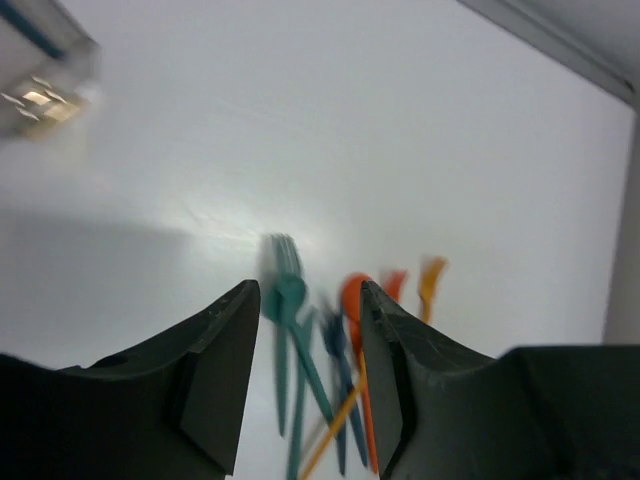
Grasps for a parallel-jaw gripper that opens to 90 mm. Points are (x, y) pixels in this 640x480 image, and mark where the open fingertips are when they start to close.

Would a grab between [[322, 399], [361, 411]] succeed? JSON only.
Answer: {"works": true}

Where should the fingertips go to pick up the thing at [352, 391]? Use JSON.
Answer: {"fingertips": [[329, 405], [354, 416]]}

